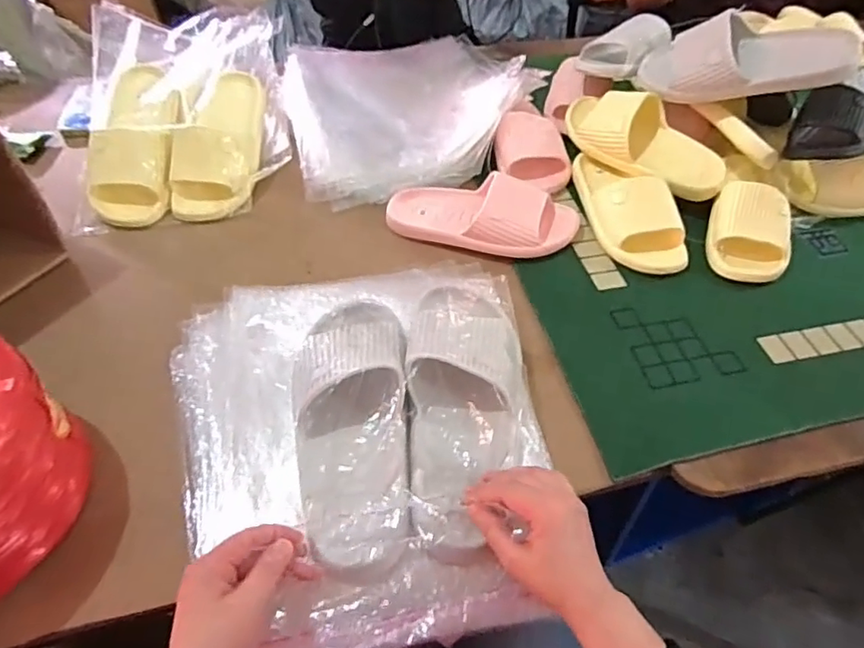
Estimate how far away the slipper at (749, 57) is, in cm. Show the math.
Opposite edges: (635, 77), (860, 44)
Real size across the line of sight ≈ 31.1 cm
Size in pixels = √((860 - 635)² + (77 - 44)²) = 227 px
Focal length ≈ 580 px
Depth = focal length · real size / size in pixels = 580 · 31.1 / 227 = 79.5 cm
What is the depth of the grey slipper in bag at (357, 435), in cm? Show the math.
Opposite edges: (347, 306), (354, 572)
Real size across the line of sight ≈ 25.0 cm
Size in pixels = √((354 - 347)² + (572 - 306)²) = 266 px
Depth = focal length · real size / size in pixels = 580 · 25.0 / 266 = 54.5 cm
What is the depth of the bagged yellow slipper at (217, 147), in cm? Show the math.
Opposite edges: (224, 73), (211, 221)
Real size across the line of sight ≈ 20.7 cm
Size in pixels = √((224 - 211)² + (221 - 73)²) = 149 px
Depth = focal length · real size / size in pixels = 580 · 20.7 / 149 = 80.6 cm
